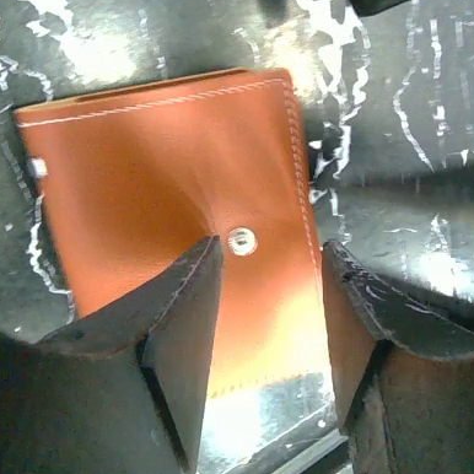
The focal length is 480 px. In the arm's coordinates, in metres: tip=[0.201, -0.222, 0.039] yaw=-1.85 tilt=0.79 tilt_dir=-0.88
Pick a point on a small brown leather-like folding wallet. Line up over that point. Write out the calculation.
Small brown leather-like folding wallet: pixel (149, 170)
Spot straight below the gripper: (260, 243)
Gap right in the image ≈ -0.033 m
Gap up in the image ≈ 0.026 m
Image right, in the arm's axes = (cos(yaw), sin(yaw)) = (cos(-1.85), sin(-1.85)) = (-0.276, -0.961)
Image up, in the arm's axes = (-sin(yaw), cos(yaw)) = (0.961, -0.276)
Move = gap right × image right + gap up × image up = -0.033 × (-0.276, -0.961) + 0.026 × (0.961, -0.276) = (0.034, 0.025) m
Target = tip + move = (0.201, -0.222) + (0.034, 0.025) = (0.235, -0.197) m
Distance to move = √(0.034² + 0.025²) = 0.042 m
Lined up before moving (within 0.02 m)? 0.042 ≥ 0.02, so no
